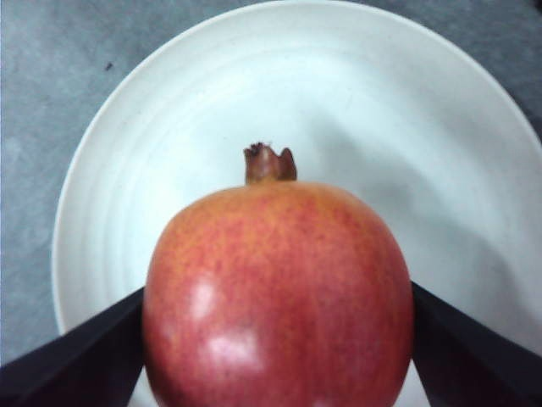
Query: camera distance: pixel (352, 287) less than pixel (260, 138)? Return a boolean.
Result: true
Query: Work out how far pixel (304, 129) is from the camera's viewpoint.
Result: ~6.9 in
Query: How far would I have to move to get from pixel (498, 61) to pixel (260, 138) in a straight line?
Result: ~4.1 in
